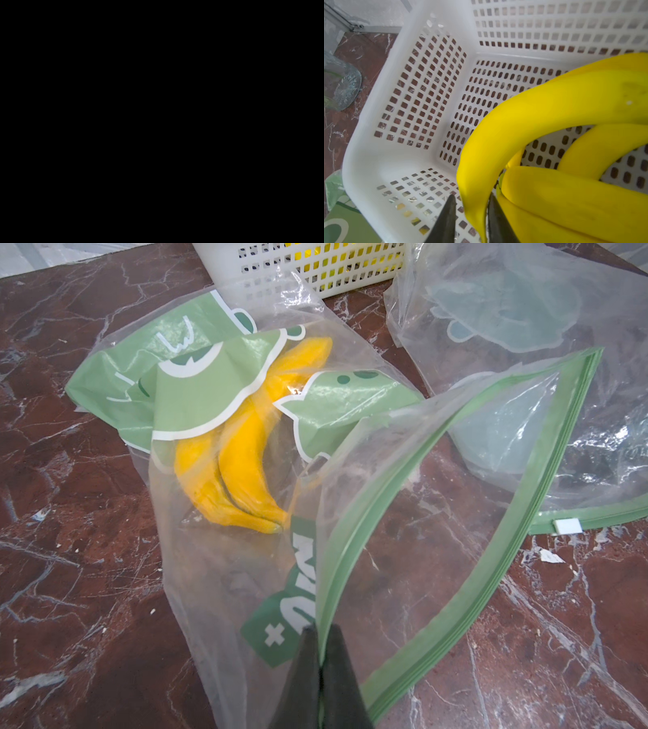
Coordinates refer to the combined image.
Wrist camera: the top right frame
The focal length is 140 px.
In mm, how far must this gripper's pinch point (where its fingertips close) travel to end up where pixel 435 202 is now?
63

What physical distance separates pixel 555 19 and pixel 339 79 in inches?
17.87

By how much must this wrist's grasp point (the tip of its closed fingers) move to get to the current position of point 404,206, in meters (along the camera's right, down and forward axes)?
(-0.064, 0.021, 0.022)

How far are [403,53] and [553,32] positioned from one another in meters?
0.180

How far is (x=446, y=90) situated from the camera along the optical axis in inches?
8.25

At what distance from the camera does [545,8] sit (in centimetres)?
15.4

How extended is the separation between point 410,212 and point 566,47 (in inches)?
9.29

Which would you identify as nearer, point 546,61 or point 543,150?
point 543,150

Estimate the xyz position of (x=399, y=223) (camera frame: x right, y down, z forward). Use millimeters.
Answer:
(-70, 76, 101)

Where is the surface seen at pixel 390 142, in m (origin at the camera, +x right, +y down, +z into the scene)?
(-0.121, 0.025, 0.159)

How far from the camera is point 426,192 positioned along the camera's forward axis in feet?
0.471

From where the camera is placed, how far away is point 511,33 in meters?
0.192

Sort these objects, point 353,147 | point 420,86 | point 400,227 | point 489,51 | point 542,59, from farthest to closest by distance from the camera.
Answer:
point 489,51 > point 542,59 > point 420,86 > point 353,147 > point 400,227

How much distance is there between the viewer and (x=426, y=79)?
25.3 cm

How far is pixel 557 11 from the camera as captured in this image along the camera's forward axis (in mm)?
153

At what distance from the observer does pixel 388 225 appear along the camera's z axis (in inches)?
3.86

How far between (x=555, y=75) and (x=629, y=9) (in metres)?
0.074

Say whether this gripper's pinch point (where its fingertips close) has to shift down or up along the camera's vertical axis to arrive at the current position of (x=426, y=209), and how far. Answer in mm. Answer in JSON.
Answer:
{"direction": "down", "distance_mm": 26}

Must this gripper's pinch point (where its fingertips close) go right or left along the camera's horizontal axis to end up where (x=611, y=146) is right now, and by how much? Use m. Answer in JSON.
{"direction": "right", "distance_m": 0.119}

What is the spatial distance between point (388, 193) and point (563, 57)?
0.811ft

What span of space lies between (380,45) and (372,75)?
0.284 feet

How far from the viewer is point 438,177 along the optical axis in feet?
0.581

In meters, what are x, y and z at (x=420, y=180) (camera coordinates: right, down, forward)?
(-0.080, 0.067, 0.156)

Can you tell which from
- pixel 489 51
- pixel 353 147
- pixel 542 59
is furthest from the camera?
pixel 489 51

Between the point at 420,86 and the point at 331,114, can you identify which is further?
the point at 331,114

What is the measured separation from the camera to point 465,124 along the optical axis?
0.690 feet

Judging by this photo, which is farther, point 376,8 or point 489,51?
point 376,8
